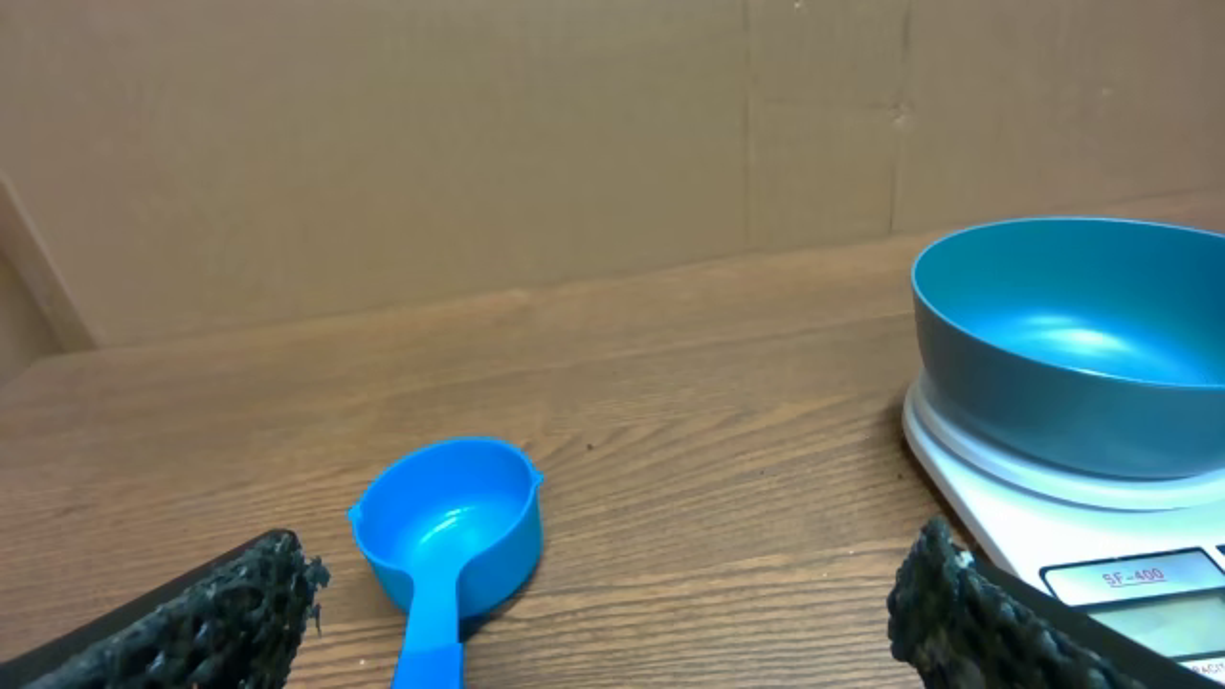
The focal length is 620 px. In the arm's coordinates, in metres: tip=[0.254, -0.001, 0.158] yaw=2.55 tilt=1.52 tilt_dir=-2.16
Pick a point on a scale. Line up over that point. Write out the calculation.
Scale: pixel (1113, 542)
Spot straight below the gripper: below the image
Offset right in the image ≈ 0.195 m
Offset up in the image ≈ 0.118 m
Image right, in the arm's axes = (cos(yaw), sin(yaw)) = (cos(2.55), sin(2.55)) = (-0.830, 0.558)
Image up, in the arm's axes = (-sin(yaw), cos(yaw)) = (-0.558, -0.830)
Move = offset right * image right + offset up * image up = 0.195 * (-0.830, 0.558) + 0.118 * (-0.558, -0.830) = (-0.228, 0.011) m
Goal = tip + move = (0.254, -0.001) + (-0.228, 0.011) = (0.026, 0.010) m
Length of the move = sqrt((-0.228)^2 + 0.011^2) = 0.228 m
Lined up before moving (within 0.02 m)? 0.228 >= 0.02, so no
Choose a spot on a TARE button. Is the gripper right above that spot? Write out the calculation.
TARE button: pixel (1155, 575)
Spot straight below the gripper: below the image
Offset right in the image ≈ 0.201 m
Offset up in the image ≈ 0.103 m
Image right, in the arm's axes = (cos(yaw), sin(yaw)) = (cos(2.55), sin(2.55)) = (-0.830, 0.558)
Image up, in the arm's axes = (-sin(yaw), cos(yaw)) = (-0.558, -0.830)
Move = offset right * image right + offset up * image up = 0.201 * (-0.830, 0.558) + 0.103 * (-0.558, -0.830) = (-0.224, 0.027) m
Goal = tip + move = (0.254, -0.001) + (-0.224, 0.027) = (0.030, 0.026) m
Length of the move = sqrt((-0.224)^2 + 0.027^2) = 0.226 m
Lined up (within 0.02 m)? 0.226 >= 0.02, so no
